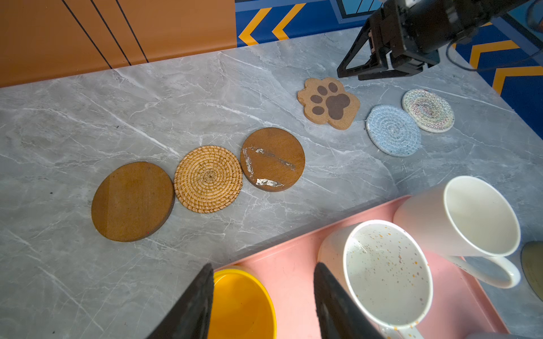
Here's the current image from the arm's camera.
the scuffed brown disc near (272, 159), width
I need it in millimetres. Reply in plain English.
The span of the scuffed brown disc near (272, 159) from edge to edge is 109 mm.

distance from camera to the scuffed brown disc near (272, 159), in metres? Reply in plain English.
The estimated depth of the scuffed brown disc near (272, 159) from the camera is 0.317 m.

